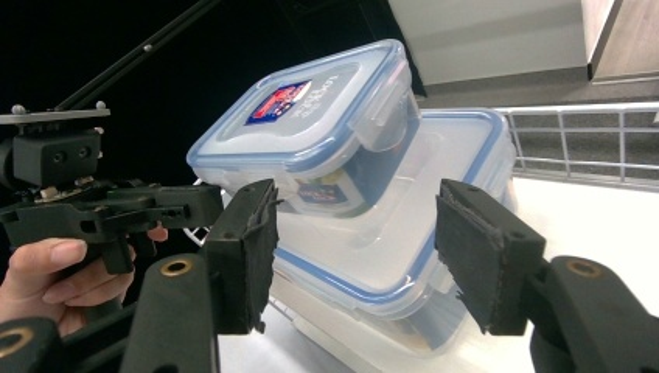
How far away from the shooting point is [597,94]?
1291 millimetres

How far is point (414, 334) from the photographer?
0.16 m

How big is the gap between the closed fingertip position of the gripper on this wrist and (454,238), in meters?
0.03

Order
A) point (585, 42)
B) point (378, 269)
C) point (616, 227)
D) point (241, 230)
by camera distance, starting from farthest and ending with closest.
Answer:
point (585, 42), point (616, 227), point (378, 269), point (241, 230)

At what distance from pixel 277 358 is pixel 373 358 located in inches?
12.88

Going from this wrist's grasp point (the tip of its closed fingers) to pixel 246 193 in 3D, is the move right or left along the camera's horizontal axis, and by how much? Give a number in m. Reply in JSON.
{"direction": "left", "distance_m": 0.031}

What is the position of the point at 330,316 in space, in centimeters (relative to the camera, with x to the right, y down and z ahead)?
(0.1, 8.4, 21.7)

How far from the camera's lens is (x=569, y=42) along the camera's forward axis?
1.31 meters

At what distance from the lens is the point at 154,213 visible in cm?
20.2

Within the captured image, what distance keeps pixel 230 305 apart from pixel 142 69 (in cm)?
116.0

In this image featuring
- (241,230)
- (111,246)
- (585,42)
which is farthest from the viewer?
(585,42)

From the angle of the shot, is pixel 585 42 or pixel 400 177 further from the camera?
pixel 585 42

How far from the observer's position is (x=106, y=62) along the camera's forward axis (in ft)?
3.19

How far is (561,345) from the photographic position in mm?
62

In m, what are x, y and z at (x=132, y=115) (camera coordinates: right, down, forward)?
(-0.598, -0.215, 1.025)

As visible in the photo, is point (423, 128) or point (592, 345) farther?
point (423, 128)

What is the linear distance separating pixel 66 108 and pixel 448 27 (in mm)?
1486

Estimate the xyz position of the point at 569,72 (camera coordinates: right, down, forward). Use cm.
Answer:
(99.7, -47.2, 138.9)

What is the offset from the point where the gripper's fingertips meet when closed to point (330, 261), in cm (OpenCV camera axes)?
(-0.8, 2.9, 4.6)

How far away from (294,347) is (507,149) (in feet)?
1.33

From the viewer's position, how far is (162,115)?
107.6cm

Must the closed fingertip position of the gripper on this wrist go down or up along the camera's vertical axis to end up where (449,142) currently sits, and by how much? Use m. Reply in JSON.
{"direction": "up", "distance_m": 0.030}

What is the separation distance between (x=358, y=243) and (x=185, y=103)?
1.12 m

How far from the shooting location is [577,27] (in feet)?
4.14

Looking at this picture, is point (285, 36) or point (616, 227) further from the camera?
point (285, 36)

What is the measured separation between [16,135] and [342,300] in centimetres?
22.4

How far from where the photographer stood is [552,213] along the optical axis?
0.631 ft
